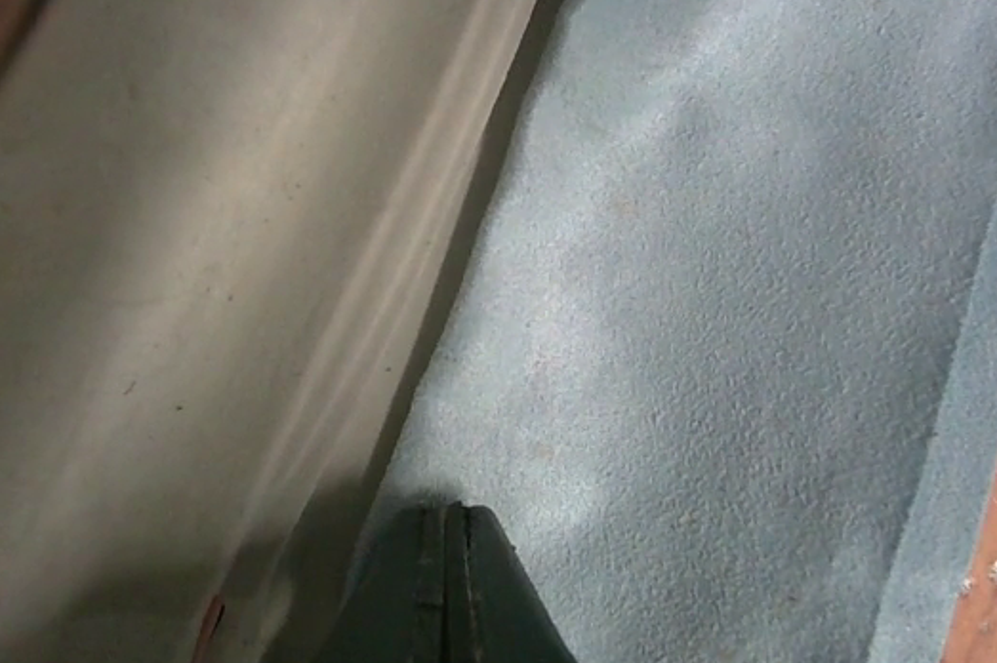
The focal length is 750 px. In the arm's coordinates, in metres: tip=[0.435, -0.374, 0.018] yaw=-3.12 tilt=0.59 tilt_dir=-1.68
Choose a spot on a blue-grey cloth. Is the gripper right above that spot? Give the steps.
Blue-grey cloth: pixel (725, 370)
Spot straight below the gripper: (442, 555)
Error right in the picture ≈ 0.037 m
Error up in the picture ≈ 0.023 m
Picture right, in the arm's axes = (cos(yaw), sin(yaw)) = (cos(-3.12), sin(-3.12)) = (-1.000, -0.022)
Picture up, in the arm's axes = (-sin(yaw), cos(yaw)) = (0.022, -1.000)
Move = error right × picture right + error up × picture up = 0.037 × (-1.000, -0.022) + 0.023 × (0.022, -1.000) = (-0.036, -0.024) m
Goal = tip + move = (0.435, -0.374) + (-0.036, -0.024) = (0.399, -0.398) m
Length of the move = √((-0.036)² + (-0.024)²) = 0.043 m
Lined up (within 0.02 m)? 0.043 ≥ 0.02, so no
